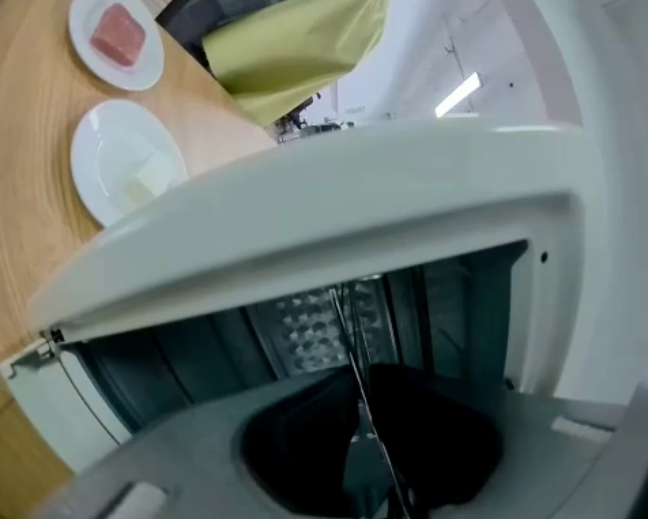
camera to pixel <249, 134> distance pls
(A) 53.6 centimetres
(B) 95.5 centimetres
A

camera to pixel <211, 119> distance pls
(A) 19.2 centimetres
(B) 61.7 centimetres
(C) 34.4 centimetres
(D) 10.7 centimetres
C

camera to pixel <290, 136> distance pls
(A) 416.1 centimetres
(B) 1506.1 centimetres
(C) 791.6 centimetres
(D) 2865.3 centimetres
A

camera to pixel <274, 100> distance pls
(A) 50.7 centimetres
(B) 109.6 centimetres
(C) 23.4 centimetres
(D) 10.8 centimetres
A

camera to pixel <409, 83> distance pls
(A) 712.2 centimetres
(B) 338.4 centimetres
B

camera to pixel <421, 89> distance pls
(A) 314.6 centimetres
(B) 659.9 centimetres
A

